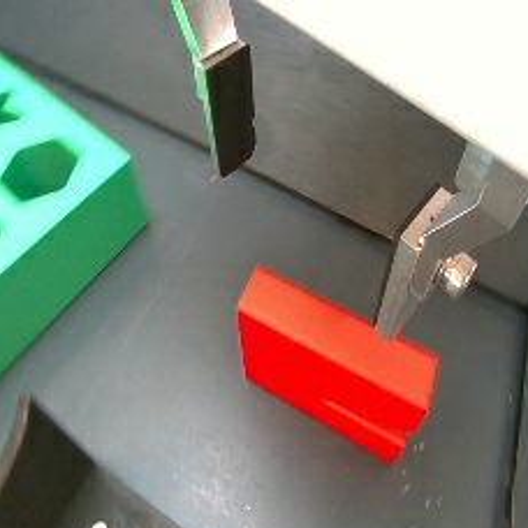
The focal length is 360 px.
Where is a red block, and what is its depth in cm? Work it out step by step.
Location: (327, 362)
Opposite edges: (239, 322), (424, 414)
Size in the image = √((424 − 239)² + (414 − 322)²) = 207 px
Real size ≈ 9.9 cm
Depth = focal length × real size ÷ size in the image = 360 × 9.9 ÷ 207 = 17.2 cm
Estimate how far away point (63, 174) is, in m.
0.283
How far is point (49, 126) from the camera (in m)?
0.271
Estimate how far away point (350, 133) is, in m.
0.285
